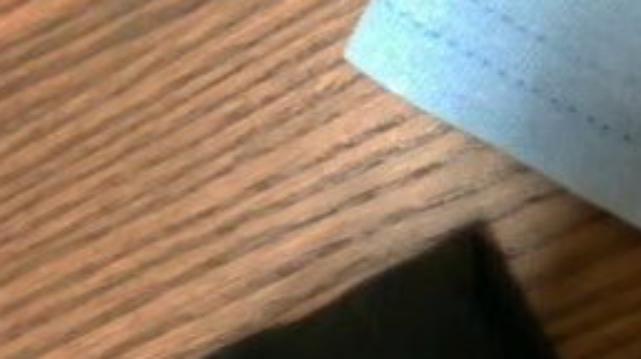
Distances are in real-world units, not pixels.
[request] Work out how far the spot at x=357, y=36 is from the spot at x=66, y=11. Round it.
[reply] 2 in
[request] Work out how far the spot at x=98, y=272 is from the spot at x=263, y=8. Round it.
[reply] 2 in
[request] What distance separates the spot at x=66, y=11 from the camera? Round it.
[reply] 5 in.
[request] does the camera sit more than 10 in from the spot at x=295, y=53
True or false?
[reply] false
